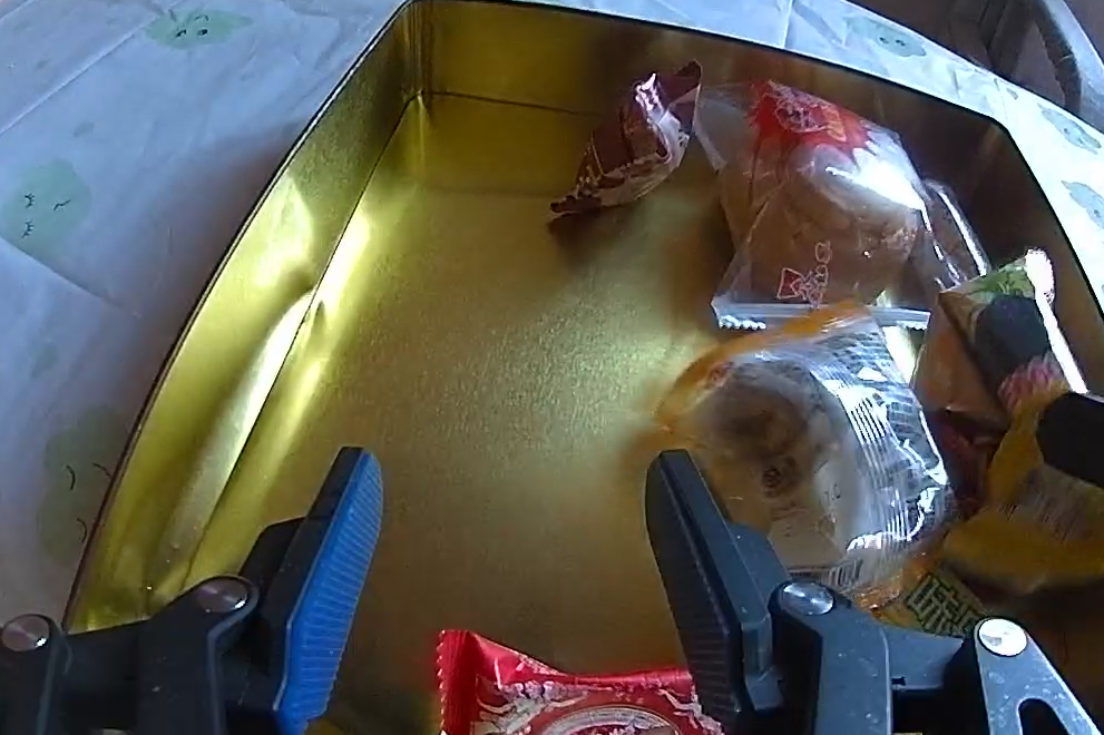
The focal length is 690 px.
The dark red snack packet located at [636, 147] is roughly 29 mm across.
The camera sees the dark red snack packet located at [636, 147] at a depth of 229 mm.
